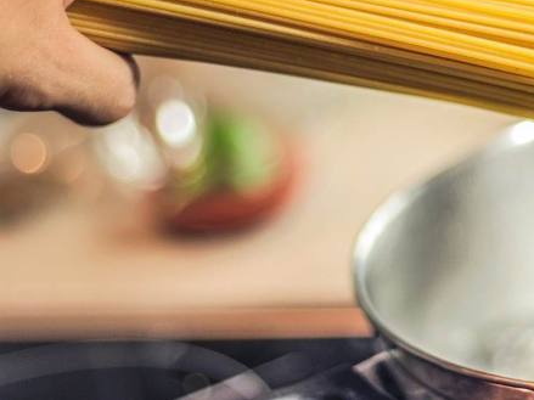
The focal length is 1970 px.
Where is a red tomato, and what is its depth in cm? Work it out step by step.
Pixel: (236, 204)
Edge pixels: (170, 229), (297, 181)
Apparent span = √((297 − 170)² + (229 − 181)²) = 136 px
Physical span ≈ 6.5 cm
Depth = focal length × physical span ÷ apparent span = 1970 × 6.5 ÷ 136 = 94.2 cm
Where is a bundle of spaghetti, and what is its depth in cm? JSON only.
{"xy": [414, 31], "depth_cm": 52.2}
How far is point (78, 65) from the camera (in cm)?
52.9
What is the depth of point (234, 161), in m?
0.961
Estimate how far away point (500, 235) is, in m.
0.640
